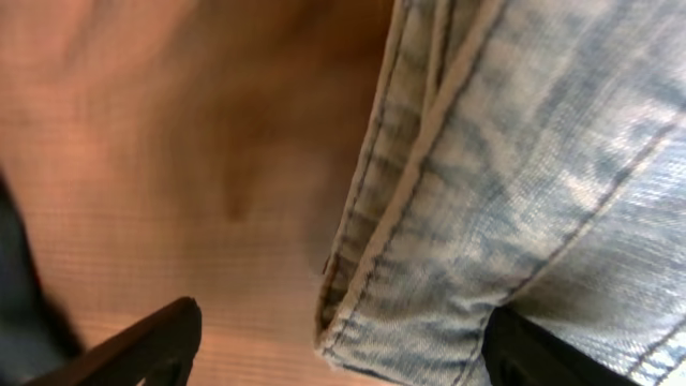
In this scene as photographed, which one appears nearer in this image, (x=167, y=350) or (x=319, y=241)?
(x=167, y=350)

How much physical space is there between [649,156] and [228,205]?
4.44 inches

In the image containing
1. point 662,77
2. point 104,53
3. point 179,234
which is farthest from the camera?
point 179,234

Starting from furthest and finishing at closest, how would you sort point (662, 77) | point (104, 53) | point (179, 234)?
point (179, 234) → point (104, 53) → point (662, 77)

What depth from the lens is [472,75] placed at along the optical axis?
74 millimetres

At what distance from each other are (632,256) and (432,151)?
0.06 m

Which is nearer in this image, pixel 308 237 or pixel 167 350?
pixel 167 350

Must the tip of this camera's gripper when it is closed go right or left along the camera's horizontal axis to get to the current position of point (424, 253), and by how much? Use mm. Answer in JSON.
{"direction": "right", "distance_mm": 22}

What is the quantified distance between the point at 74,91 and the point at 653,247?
166mm

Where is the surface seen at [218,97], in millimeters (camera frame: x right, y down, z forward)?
(-36, -28, 99)

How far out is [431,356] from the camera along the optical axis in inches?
4.05

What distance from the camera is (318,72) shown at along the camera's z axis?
92 millimetres

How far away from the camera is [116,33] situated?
9.6cm

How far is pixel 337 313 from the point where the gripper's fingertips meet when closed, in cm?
0.7

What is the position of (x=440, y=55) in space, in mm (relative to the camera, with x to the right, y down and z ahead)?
(22, -31, 79)

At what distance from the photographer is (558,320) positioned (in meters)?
0.09

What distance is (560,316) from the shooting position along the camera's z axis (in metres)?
0.09

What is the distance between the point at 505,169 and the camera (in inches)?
3.14

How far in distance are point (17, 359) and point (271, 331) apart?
0.386ft

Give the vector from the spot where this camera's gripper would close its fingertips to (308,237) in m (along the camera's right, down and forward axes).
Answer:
(-0.011, -0.019, 0.020)

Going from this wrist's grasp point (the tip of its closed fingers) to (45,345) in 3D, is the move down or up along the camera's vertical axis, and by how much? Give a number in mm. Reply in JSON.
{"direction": "down", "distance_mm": 31}

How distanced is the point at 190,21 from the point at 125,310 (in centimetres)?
11.9

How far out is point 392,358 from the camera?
10.3cm

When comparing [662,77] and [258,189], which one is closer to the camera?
[662,77]

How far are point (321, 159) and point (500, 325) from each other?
2.55 inches

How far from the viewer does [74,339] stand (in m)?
0.16

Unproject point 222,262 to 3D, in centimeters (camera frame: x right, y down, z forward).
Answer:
(-4.4, 2.4, 12.5)
